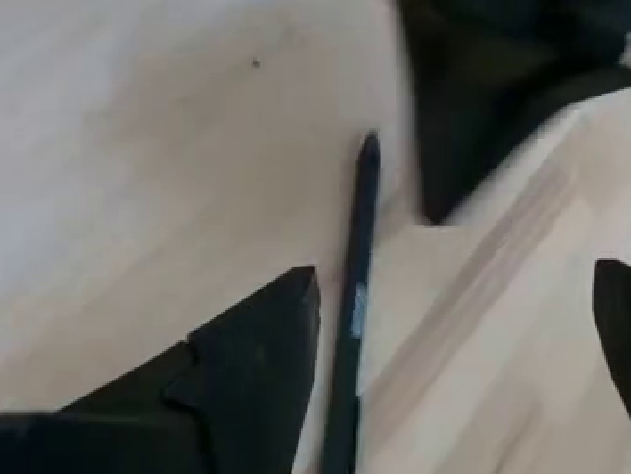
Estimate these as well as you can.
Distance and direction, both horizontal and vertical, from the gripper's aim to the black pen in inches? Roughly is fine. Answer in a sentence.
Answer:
The alignment correction needed for the black pen in the tool frame is 1in to the left and 4in down.
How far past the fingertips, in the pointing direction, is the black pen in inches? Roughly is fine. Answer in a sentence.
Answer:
The forward distance from the fingertips along the gripper's axis to the black pen is 3in.
